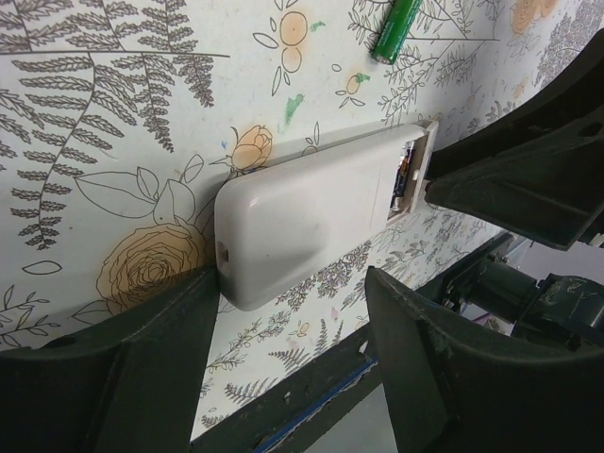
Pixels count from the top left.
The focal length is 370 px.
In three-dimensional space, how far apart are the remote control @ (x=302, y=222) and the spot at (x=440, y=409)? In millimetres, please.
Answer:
85 millimetres
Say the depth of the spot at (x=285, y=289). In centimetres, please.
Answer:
15.4 centimetres
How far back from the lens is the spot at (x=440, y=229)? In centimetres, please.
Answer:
31.5 centimetres
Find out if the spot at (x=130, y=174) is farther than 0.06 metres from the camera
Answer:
Yes
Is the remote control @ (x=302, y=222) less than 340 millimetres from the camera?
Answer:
Yes
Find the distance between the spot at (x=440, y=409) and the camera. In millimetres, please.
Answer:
74 millimetres
